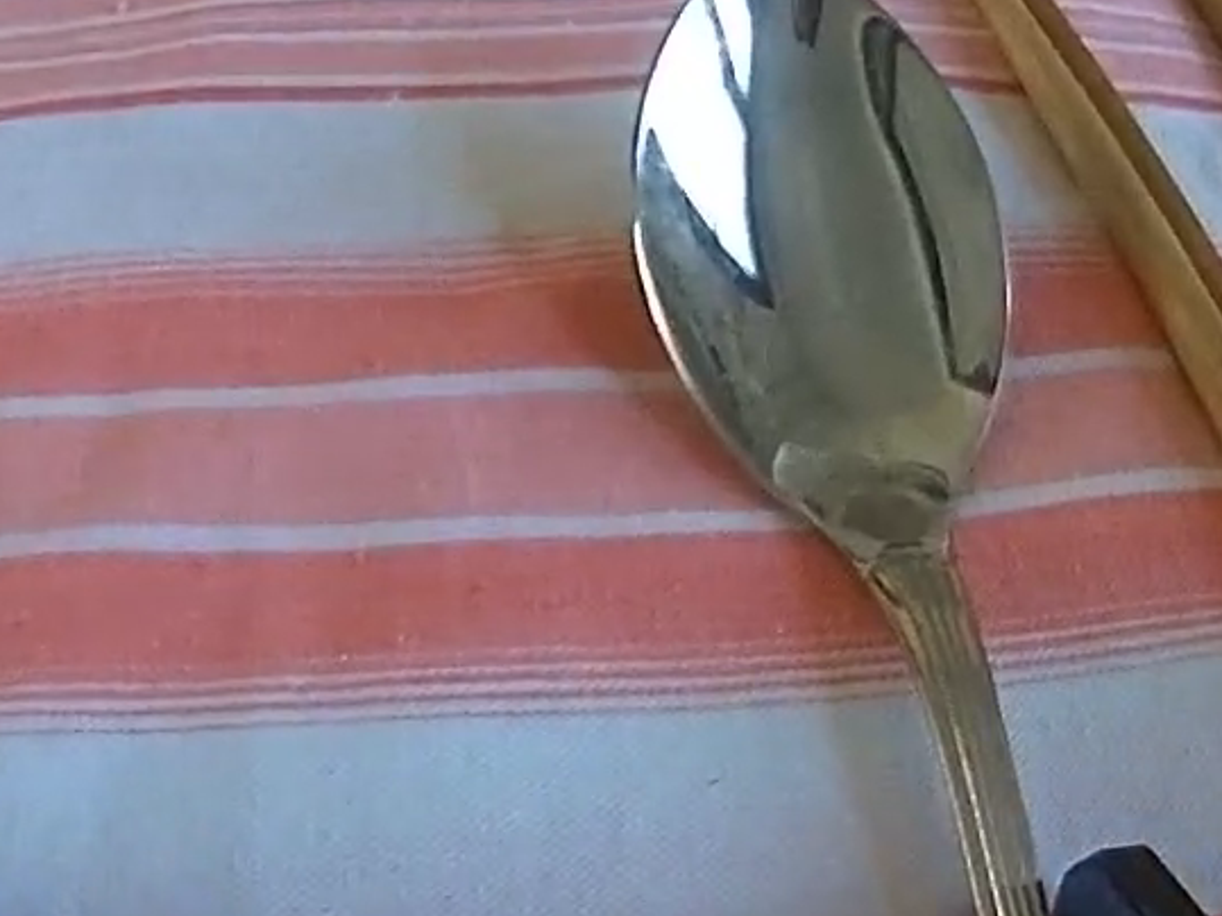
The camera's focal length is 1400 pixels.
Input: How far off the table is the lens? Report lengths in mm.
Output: 110 millimetres.
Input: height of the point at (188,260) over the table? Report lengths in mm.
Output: 0 millimetres.
